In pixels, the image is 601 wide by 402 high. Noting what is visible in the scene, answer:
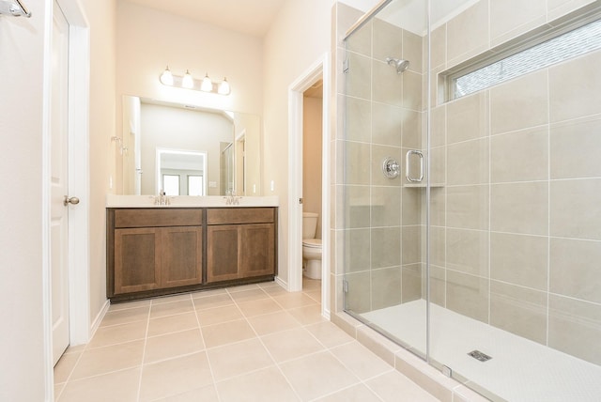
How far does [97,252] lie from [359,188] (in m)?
1.94

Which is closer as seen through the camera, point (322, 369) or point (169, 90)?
point (322, 369)

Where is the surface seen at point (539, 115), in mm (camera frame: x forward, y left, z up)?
(1589, -1439, 512)

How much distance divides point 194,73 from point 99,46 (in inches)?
44.4

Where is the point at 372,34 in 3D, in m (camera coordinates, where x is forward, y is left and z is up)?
(1.87, -0.51, 1.18)

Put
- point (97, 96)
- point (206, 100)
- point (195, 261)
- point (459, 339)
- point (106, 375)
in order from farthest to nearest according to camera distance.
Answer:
point (206, 100) > point (195, 261) > point (97, 96) > point (459, 339) > point (106, 375)

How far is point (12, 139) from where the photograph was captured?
0.83 m

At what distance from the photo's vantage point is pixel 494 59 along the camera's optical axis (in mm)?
1873

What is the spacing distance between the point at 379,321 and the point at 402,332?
170 mm

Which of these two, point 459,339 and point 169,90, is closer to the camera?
point 459,339

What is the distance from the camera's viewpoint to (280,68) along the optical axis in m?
2.78

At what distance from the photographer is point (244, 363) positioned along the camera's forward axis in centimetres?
142

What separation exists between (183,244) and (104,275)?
62 centimetres

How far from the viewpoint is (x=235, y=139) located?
10.2ft

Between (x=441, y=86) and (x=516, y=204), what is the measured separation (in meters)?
1.01

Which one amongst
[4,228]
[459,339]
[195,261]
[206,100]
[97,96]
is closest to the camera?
[4,228]

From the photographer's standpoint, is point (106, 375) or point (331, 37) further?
point (331, 37)

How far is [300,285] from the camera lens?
259 cm

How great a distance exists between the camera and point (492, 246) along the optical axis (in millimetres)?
1805

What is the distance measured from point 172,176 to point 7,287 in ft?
7.02

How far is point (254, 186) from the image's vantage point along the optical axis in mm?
3189

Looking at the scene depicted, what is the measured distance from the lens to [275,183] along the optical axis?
2877 millimetres

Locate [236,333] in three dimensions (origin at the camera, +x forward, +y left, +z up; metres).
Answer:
(1.74, 0.42, -0.87)
